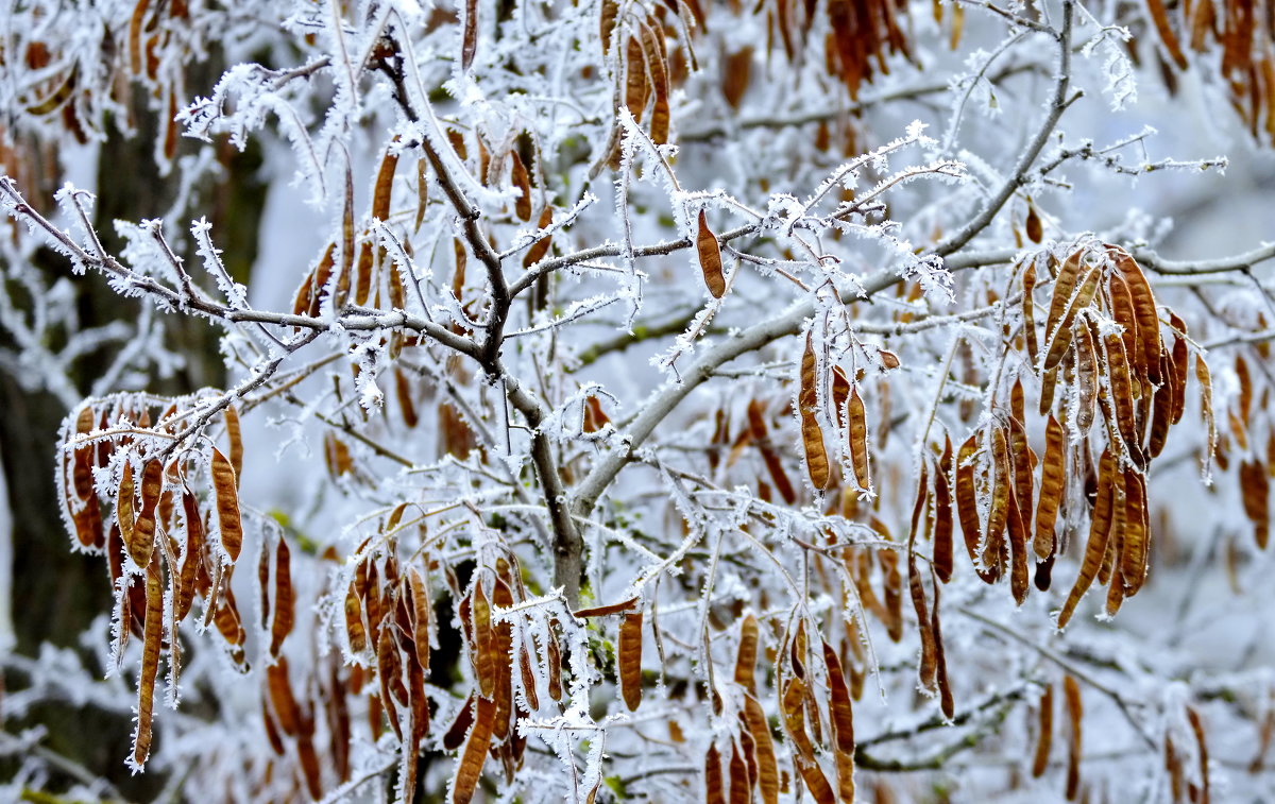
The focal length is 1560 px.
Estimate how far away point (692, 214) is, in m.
0.79
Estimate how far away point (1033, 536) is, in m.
0.85
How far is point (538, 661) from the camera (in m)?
0.87
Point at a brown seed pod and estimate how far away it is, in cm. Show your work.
Pixel: (148, 663)
Edge pixels: (140, 765), (155, 553)
Span in the image = √((155 - 140)² + (765 - 553)²) = 213 px
Actual span ≈ 10.5 cm
Distance = focal length × actual span / span in the image = 1560 × 10.5 / 213 = 76.9 cm
